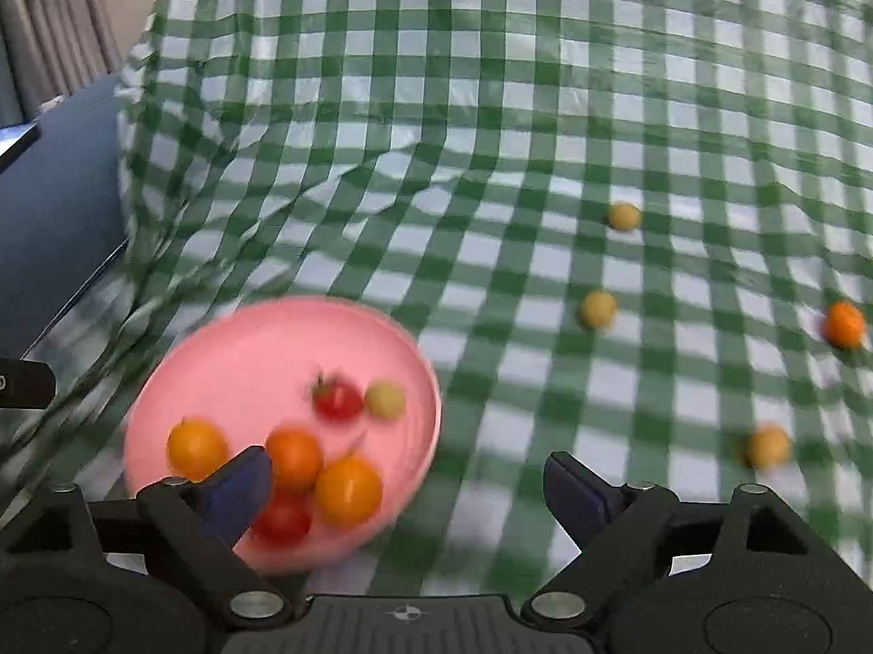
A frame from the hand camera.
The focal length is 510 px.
To touch the red tomato near 337,400 and then the orange fruit near 844,325, should the gripper travel to the left or right?
Answer:
right
Nudging the orange fruit near 844,325 so it sits nearer the image's vertical centre line means moving it which way, right or left?
Answer:
left
